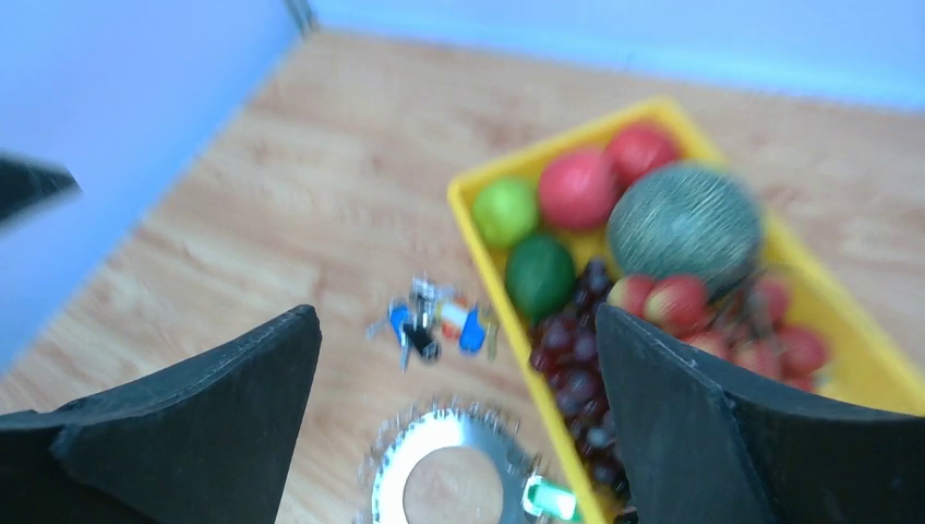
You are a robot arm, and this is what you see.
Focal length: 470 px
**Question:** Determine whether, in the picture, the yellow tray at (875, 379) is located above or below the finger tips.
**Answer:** below

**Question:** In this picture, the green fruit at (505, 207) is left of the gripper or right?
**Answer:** right

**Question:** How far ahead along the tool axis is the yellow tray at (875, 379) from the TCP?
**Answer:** approx. 6.7 centimetres

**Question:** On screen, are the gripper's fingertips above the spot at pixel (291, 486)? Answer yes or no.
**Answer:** yes

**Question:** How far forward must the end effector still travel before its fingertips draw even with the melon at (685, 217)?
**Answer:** approx. 16.3 centimetres

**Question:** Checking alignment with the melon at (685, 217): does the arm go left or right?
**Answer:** right

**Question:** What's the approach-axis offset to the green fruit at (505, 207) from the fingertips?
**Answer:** approx. 24.2 centimetres

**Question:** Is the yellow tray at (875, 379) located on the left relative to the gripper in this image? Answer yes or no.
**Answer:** no

